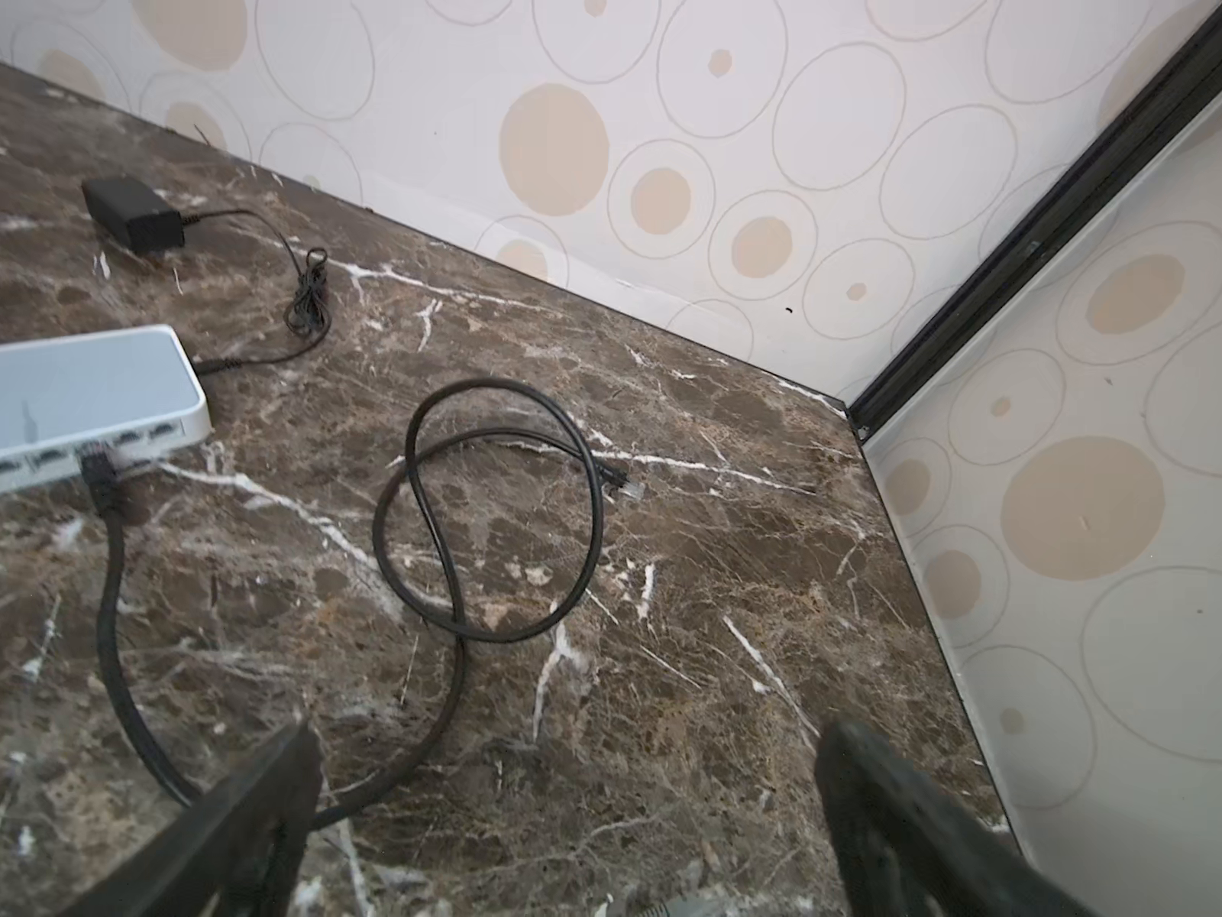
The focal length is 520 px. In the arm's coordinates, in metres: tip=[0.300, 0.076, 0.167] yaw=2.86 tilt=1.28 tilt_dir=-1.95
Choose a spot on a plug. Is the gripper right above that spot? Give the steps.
Plug: at (96, 468)
Where the gripper would land: (440, 888)
Error right in the picture: about -0.189 m
Error up in the picture: about 0.138 m
Picture right, in the arm's axes = (cos(yaw), sin(yaw)) = (cos(2.86), sin(2.86)) = (-0.961, 0.278)
Picture up, in the arm's axes = (-sin(yaw), cos(yaw)) = (-0.278, -0.961)
Move = error right * picture right + error up * picture up = -0.189 * (-0.961, 0.278) + 0.138 * (-0.278, -0.961) = (0.143, -0.185) m
Target = tip + move = (0.300, 0.076) + (0.143, -0.185) = (0.443, -0.109) m
Length of the move = sqrt(0.143^2 + (-0.185)^2) = 0.234 m
Lined up (within 0.02 m)? 0.234 >= 0.02, so no
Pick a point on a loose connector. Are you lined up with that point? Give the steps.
Loose connector: at (619, 480)
Where the gripper would land: (440, 888)
Error right in the picture: about 0.087 m
Error up in the picture: about 0.216 m
Picture right, in the arm's axes = (cos(yaw), sin(yaw)) = (cos(2.86), sin(2.86)) = (-0.961, 0.278)
Picture up, in the arm's axes = (-sin(yaw), cos(yaw)) = (-0.278, -0.961)
Move = error right * picture right + error up * picture up = 0.087 * (-0.961, 0.278) + 0.216 * (-0.278, -0.961) = (-0.144, -0.183) m
Target = tip + move = (0.300, 0.076) + (-0.144, -0.183) = (0.156, -0.107) m
Length of the move = sqrt((-0.144)^2 + (-0.183)^2) = 0.233 m
Lined up (within 0.02 m)? 0.233 >= 0.02, so no
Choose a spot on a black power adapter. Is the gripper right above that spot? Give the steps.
Black power adapter: at (130, 211)
Where the gripper would land: (440, 888)
Error right in the picture: about -0.268 m
Error up in the picture: about 0.322 m
Picture right, in the arm's axes = (cos(yaw), sin(yaw)) = (cos(2.86), sin(2.86)) = (-0.961, 0.278)
Picture up, in the arm's axes = (-sin(yaw), cos(yaw)) = (-0.278, -0.961)
Move = error right * picture right + error up * picture up = -0.268 * (-0.961, 0.278) + 0.322 * (-0.278, -0.961) = (0.168, -0.384) m
Target = tip + move = (0.300, 0.076) + (0.168, -0.384) = (0.468, -0.308) m
Length of the move = sqrt(0.168^2 + (-0.384)^2) = 0.419 m
Lined up (within 0.02 m)? 0.419 >= 0.02, so no
